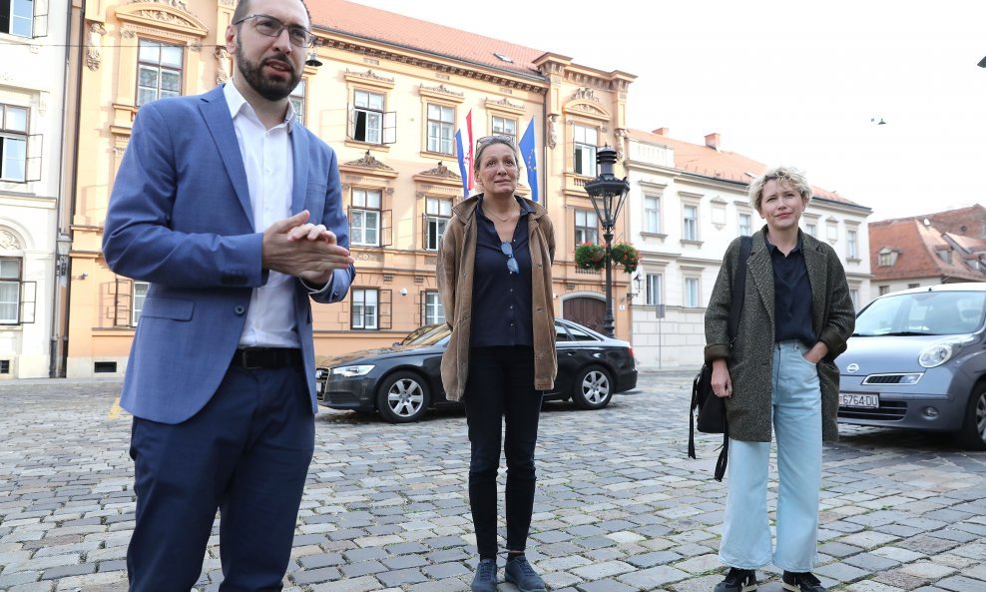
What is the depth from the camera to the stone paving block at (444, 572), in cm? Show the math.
Opposite edges: (424, 572), (472, 565)
Actual size parallel to the image plane: about 23.0 cm
Size in pixels = sqrt((472 - 424)^2 + (572 - 565)^2) = 49 px
Focal length: about 680 px
Distance from the camera = focal length * actual size / size in pixels = 680 * 23.0 / 49 = 319.2 cm
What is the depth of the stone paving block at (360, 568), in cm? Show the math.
Opposite edges: (342, 571), (385, 567)
Actual size parallel to the image plane: about 20.8 cm
Size in pixels = sqrt((385 - 342)^2 + (571 - 567)^2) = 43 px
Distance from the camera = focal length * actual size / size in pixels = 680 * 20.8 / 43 = 328.9 cm
